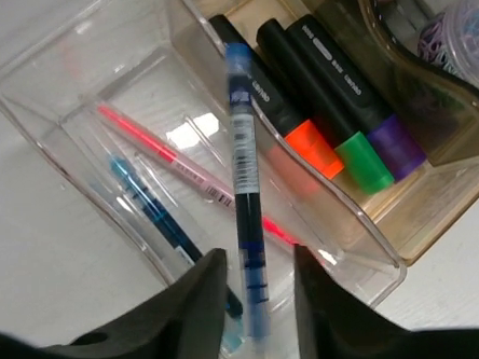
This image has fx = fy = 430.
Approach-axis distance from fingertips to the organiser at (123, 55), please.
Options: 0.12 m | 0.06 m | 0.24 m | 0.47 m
0.12 m
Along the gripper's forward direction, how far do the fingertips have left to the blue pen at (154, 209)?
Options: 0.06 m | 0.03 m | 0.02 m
0.06 m
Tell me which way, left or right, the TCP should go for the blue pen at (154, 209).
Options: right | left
left
